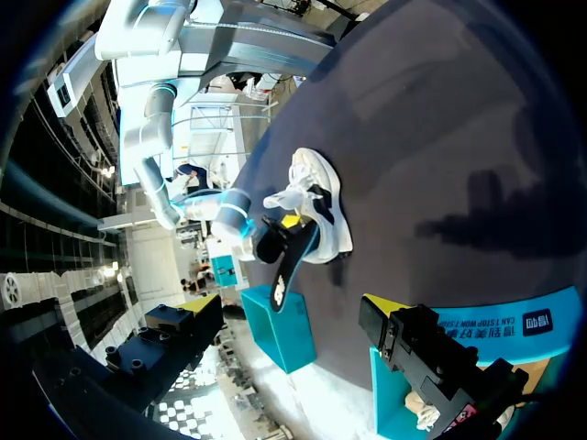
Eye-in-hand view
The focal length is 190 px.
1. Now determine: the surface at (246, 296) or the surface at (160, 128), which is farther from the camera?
surface at (246, 296)
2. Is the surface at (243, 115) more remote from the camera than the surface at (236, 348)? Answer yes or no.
No.
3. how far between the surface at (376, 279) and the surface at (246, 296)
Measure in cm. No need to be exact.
60
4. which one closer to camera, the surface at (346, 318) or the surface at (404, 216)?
surface at (404, 216)
